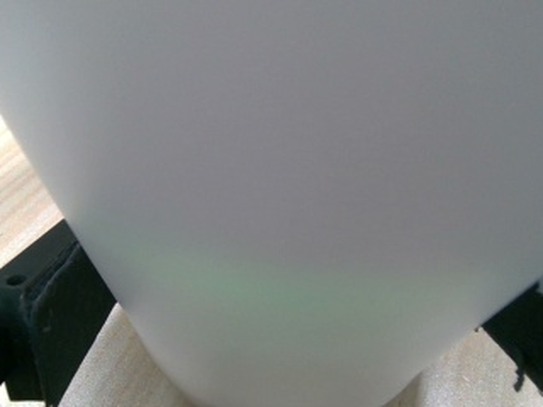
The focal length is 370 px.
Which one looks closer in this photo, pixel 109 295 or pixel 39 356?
pixel 39 356

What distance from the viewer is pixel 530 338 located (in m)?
0.07

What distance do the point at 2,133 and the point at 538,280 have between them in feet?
0.69

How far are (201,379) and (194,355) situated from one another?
0.041ft

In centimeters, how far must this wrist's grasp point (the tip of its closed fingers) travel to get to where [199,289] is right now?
5.9

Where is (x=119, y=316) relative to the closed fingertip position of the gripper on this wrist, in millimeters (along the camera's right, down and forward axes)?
(-53, 29, 2)

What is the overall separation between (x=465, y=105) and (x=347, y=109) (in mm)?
11

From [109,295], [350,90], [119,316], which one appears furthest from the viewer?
[119,316]

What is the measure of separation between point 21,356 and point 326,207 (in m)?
0.06

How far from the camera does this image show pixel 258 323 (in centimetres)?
6.0

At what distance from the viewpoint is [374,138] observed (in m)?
0.04

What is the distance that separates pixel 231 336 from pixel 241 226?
0.091 ft

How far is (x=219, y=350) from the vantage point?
2.70 inches

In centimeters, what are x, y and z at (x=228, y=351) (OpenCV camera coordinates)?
(-0.8, 2.8, 6.8)

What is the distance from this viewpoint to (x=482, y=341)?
0.12 m

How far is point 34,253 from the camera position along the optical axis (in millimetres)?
68

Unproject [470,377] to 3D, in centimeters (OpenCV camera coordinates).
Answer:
(5.8, 5.1, 11.0)

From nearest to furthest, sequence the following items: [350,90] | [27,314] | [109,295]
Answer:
[350,90] < [27,314] < [109,295]

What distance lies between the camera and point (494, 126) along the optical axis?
38 millimetres

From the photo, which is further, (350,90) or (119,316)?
(119,316)

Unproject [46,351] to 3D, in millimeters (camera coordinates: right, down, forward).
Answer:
(-40, 26, 63)

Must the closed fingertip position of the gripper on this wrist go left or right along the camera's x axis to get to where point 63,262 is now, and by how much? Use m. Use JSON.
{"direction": "left", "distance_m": 0.043}

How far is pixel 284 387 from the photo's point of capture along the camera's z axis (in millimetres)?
78

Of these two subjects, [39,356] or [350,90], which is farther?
[39,356]

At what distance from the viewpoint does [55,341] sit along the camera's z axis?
66mm

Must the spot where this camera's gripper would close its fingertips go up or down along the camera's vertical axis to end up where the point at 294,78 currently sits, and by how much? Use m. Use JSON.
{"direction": "up", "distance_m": 0.019}
